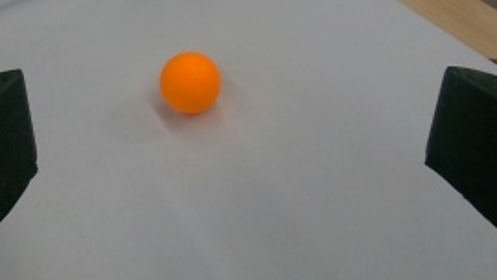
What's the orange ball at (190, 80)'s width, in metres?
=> 0.037 m
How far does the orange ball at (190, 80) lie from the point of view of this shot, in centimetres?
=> 24.7 cm
